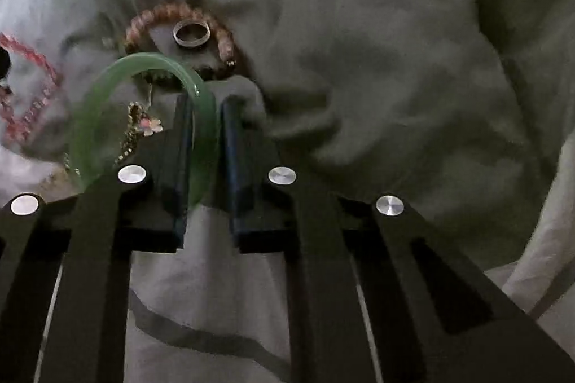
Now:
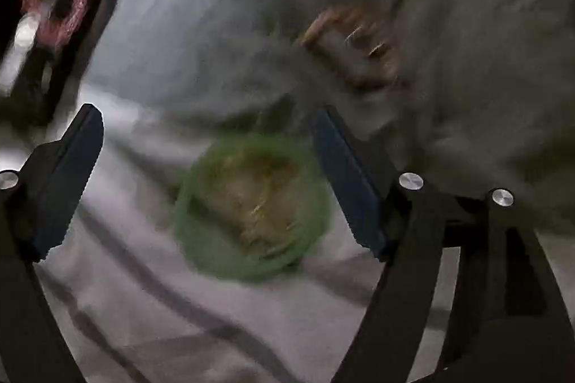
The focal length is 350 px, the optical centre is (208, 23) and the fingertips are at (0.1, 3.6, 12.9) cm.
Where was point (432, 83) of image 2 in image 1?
[271, 65]
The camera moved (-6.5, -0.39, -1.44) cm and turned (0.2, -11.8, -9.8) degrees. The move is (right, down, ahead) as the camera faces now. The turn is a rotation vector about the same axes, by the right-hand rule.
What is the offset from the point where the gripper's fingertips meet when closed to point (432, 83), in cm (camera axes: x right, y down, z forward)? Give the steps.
In image 1: (271, 65)
Lens distortion: too large to triangulate
Depth by eye ≈ 16.1 cm
Right of the camera ≈ 12.3 cm
Down from the camera ≈ 3.3 cm
From the fingertips = (right, down, depth) − fingertips = (12.3, 3.3, 16.1) − (0.1, 3.6, 12.9) = (12.2, -0.3, 3.2) cm
Is that point where the fingertips would close? no
